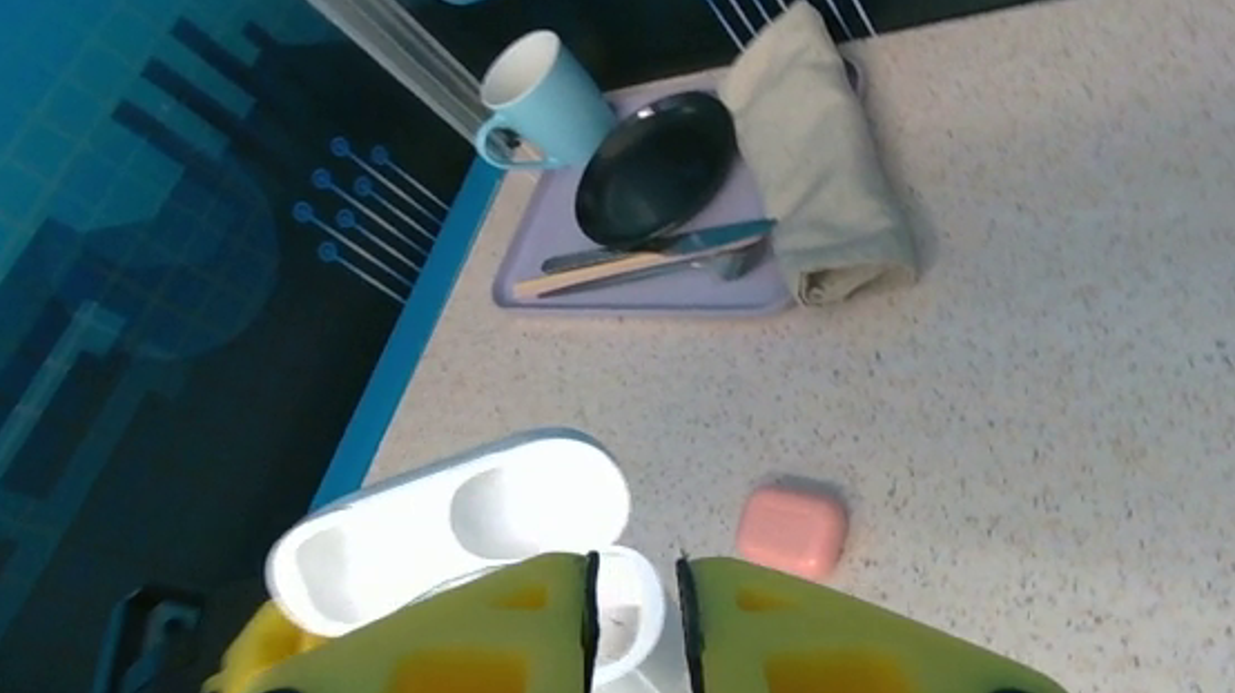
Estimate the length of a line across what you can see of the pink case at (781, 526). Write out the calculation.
Physical size ≈ 5.8 cm
Edge pixels: (741, 515), (844, 544)
Size in the image = √((844 - 741)² + (544 - 515)²) = 107 px
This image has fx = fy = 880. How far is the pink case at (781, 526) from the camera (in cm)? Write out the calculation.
Distance from the camera = focal length × physical size / size in the image = 880 × 5.8 / 107 = 47.7 cm
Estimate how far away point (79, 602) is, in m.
0.641
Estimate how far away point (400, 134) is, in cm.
87.1
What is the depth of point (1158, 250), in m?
0.449
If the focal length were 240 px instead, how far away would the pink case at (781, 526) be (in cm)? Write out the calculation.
Distance from the camera = focal length × physical size / size in the image = 240 × 5.8 / 107 = 13.0 cm
